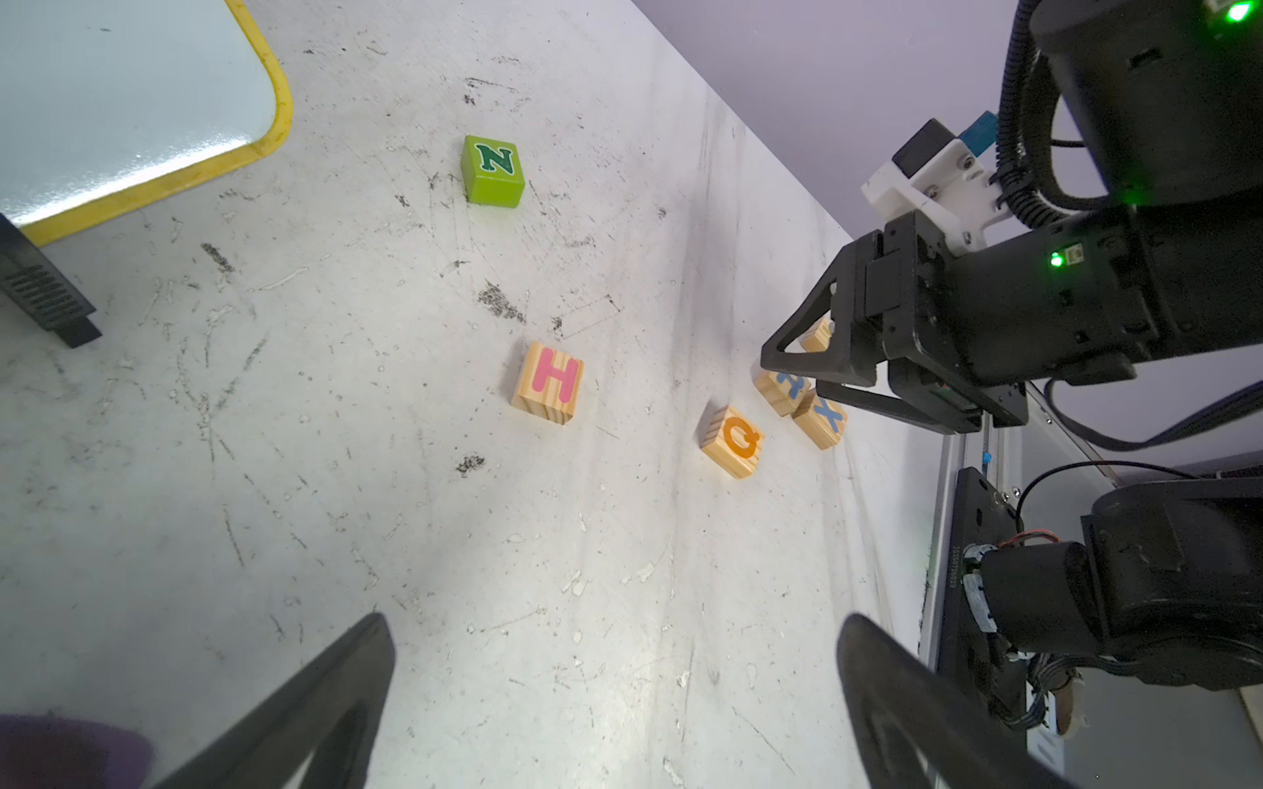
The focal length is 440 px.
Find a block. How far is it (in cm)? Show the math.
Pixel: (489, 160)
Endpoints: (462, 168), (524, 175)
Apparent size = √((524 - 462)² + (175 - 168)²) = 62 px
Real size ≈ 3.4 cm
Distance from the camera = focal length · real size / apparent size = 440 · 3.4 / 62 = 24.1 cm
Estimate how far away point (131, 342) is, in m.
0.161
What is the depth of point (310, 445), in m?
0.176
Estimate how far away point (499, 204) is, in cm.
26.0
